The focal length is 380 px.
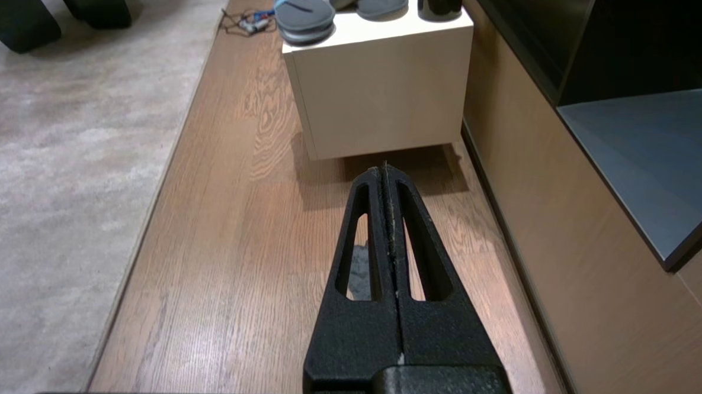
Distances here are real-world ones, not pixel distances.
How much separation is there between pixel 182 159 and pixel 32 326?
0.56m

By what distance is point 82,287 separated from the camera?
902mm

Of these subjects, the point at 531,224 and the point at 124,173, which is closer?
the point at 531,224

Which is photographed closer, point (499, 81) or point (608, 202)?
point (608, 202)

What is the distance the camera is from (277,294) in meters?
0.84

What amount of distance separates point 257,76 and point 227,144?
397mm

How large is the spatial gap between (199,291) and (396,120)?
1.970ft

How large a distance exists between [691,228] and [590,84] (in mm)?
253

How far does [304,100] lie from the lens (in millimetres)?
823

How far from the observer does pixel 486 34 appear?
2.703ft

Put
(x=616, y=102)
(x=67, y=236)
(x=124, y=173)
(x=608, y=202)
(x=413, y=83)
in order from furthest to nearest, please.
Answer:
(x=124, y=173)
(x=67, y=236)
(x=413, y=83)
(x=616, y=102)
(x=608, y=202)

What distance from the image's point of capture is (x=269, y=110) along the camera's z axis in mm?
1308

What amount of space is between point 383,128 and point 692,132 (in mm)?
557

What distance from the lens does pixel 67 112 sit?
1.42m

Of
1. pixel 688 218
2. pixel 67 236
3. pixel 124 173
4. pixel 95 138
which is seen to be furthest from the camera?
pixel 95 138

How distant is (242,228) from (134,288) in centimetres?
28.4

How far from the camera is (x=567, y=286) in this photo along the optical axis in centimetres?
61.7

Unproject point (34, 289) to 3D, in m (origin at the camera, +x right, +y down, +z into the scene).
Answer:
(-0.771, 0.226, 0.912)

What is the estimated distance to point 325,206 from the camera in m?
0.99

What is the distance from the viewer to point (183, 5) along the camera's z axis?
198.4cm

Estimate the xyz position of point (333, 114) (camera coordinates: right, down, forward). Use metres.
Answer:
(-0.043, -0.188, 0.857)

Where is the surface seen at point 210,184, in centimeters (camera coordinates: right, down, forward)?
(-40.9, -3.9, 109.5)
